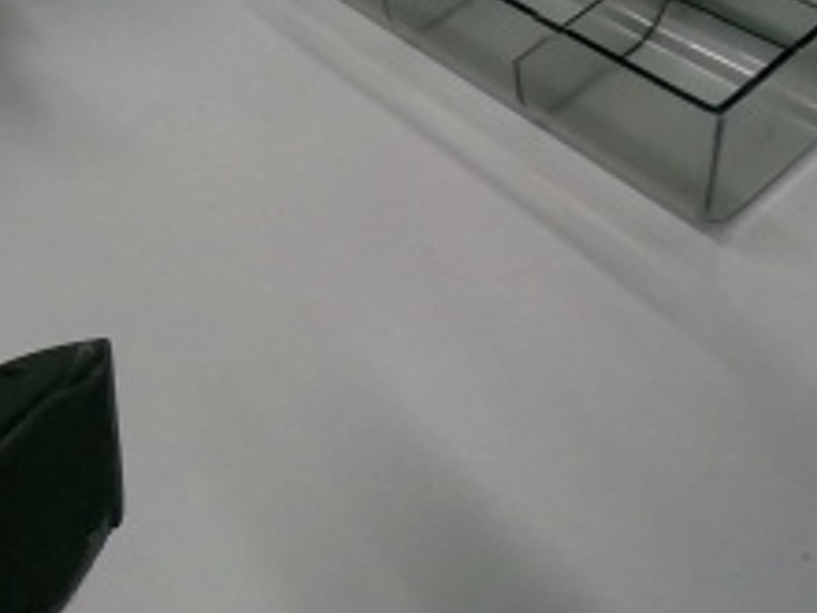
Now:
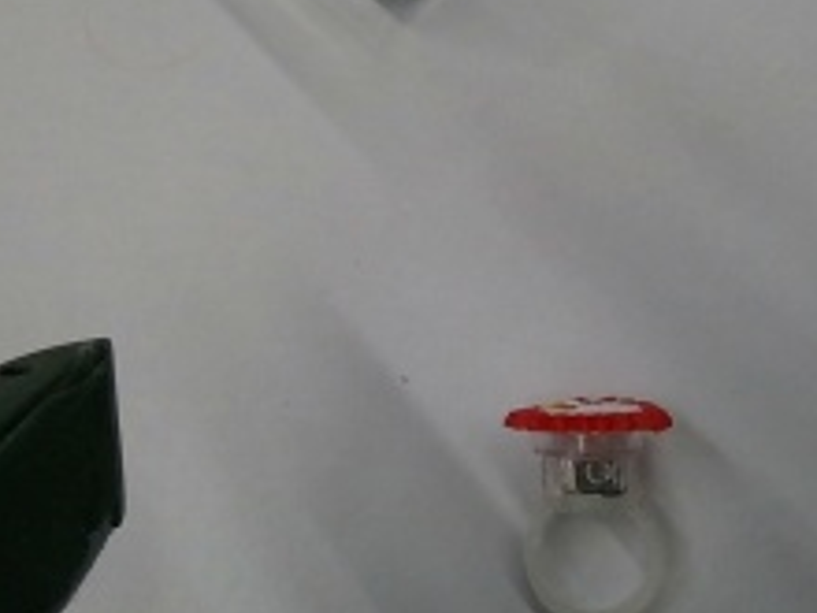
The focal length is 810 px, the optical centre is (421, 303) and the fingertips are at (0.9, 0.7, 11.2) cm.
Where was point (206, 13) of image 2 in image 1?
[538, 236]
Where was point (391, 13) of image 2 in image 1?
[709, 237]
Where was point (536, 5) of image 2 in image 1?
out of view
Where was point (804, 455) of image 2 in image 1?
out of view
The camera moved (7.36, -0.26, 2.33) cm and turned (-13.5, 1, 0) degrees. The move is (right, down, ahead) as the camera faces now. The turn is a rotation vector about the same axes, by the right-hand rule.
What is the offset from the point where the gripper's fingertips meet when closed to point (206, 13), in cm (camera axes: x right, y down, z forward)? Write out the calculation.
Same point in image 1: (538, 236)
Lens distortion: small
With the camera's turn undone = (538, 236) rotated by (13.5, -1, 0) degrees = (529, 37)
Parallax in x = 529 − 206 = 323 px
Pixels from centre = 529 − 421 = 108 px
Depth = (focal length × move right − pixels from centre × move ahead) / parallax = (810 × 7.36 − 108 × 2.33) / 323 = (5961.6 − 251.64) / 323 = 5709.96 / 323 = 17.7 cm
Right of the camera = (x − centre x) × depth / focal length = (206 − 421) × 17.7 / 810 = -4.7 cm
Down from the camera = (y − centre y) × depth / focal length = (13 − 303) × 17.7 / 810 = -6.3 cm
From the fingertips = (right, down, depth) − fingertips = (-4.7, -6.3, 17.7) − (0.9, 0.7, 11.2) = (-5.6, -7.0, 6.5) cm
Between the fingers? no
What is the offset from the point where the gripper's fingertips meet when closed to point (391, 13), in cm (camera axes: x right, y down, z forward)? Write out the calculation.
Same point in image 1: (709, 237)
Lens distortion: small
With the camera's turn undone = (709, 237) rotated by (13.5, -1, 0) degrees = (707, 38)
Parallax in x = 707 − 391 = 316 px
Pixels from centre = 707 − 421 = 286 px
Depth = (focal length × move right − pixels from centre × move ahead) / parallax = (810 × 7.36 − 286 × 2.33) / 316 = (5961.6 − 666.38) / 316 = 5295.22 / 316 = 16.8 cm
Right of the camera = (x − centre x) × depth / focal length = (391 − 421) × 16.8 / 810 = -0.6 cm
Down from the camera = (y − centre y) × depth / focal length = (13 − 303) × 16.8 / 810 = -6.0 cm
From the fingertips = (right, down, depth) − fingertips = (-0.6, -6.0, 16.8) − (0.9, 0.7, 11.2) = (-1.5, -6.7, 5.6) cm
Between the fingers? no
